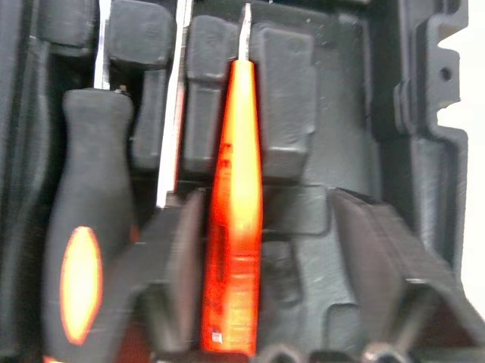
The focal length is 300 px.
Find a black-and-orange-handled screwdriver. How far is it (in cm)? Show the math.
Location: (92, 227)
Endpoints: (61, 178), (130, 186)
Apparent size = √((130 - 61)² + (186 - 178)²) = 69 px
True size ≈ 1.8 cm
Depth = focal length × true size / apparent size = 300 × 1.8 / 69 = 7.8 cm
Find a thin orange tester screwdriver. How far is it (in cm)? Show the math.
Location: (231, 286)
Endpoints: (215, 177), (261, 180)
Apparent size = √((261 - 215)² + (180 - 177)²) = 46 px
True size ≈ 1.4 cm
Depth = focal length × true size / apparent size = 300 × 1.4 / 46 = 9.1 cm
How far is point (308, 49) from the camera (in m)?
0.10
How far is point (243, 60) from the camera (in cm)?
9.5
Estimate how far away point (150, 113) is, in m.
0.09
